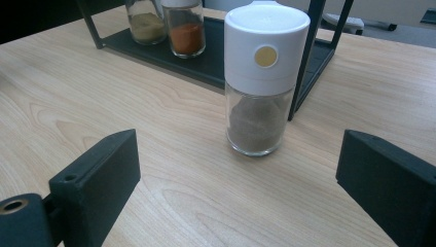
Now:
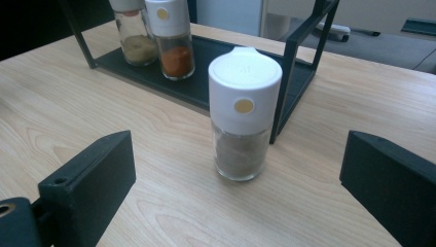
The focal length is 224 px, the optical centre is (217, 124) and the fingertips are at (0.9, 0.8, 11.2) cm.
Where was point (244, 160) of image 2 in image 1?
[261, 129]
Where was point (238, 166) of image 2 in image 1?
[254, 137]
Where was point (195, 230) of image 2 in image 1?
[206, 206]
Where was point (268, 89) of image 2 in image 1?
[295, 35]
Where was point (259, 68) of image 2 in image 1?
[283, 16]
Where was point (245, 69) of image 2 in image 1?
[266, 17]
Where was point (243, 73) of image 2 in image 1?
[265, 21]
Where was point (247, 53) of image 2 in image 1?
[268, 5]
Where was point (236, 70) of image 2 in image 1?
[256, 18]
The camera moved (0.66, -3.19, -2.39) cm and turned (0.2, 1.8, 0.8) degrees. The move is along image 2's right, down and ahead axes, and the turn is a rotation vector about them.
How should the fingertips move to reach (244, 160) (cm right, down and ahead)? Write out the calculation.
Same point in image 1: (261, 129)
Lens distortion: small
Without the rotation = (261, 129) rotated by (-0.2, -1.8, -0.8) degrees = (254, 129)
Shift in y = 129 - 160 = -31 px
Pixels from centre = 129 - 124 = 5 px
Depth = (focal length · move down - pixels from centre · move ahead) / shift = (224 · (-3.19) - 5 · (-2.39)) / (-31) = (-714.56 - (-11.95)) / (-31) = -702.61 / (-31) = 22.7 cm
Right of the camera = (x - centre x) · depth / focal length = (244 - 217) · 22.7 / 224 = 2.7 cm
Down from the camera = (y - centre y) · depth / focal length = (160 - 124) · 22.7 / 224 = 3.6 cm
Offset = (right, down, depth) - fingertips = (2.7, 3.6, 22.7) - (0.9, 0.8, 11.2) = (1.8, 2.8, 11.5) cm
Between the fingers? no
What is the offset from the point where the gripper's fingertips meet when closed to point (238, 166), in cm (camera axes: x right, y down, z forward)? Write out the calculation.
Same point in image 1: (254, 137)
Lens distortion: small
Without the rotation = (254, 137) rotated by (-0.2, -1.8, -0.8) degrees = (247, 137)
Shift in y = 137 - 166 = -29 px
Pixels from centre = 137 - 124 = 13 px
Depth = (focal length · move down - pixels from centre · move ahead) / shift = (224 · (-3.19) - 13 · (-2.39)) / (-29) = (-714.56 - (-31.07)) / (-29) = -683.49 / (-29) = 23.6 cm
Right of the camera = (x - centre x) · depth / focal length = (238 - 217) · 23.6 / 224 = 2.2 cm
Down from the camera = (y - centre y) · depth / focal length = (166 - 124) · 23.6 / 224 = 4.4 cm
Offset = (right, down, depth) - fingertips = (2.2, 4.4, 23.6) - (0.9, 0.8, 11.2) = (1.3, 3.6, 12.4) cm
Between the fingers? no
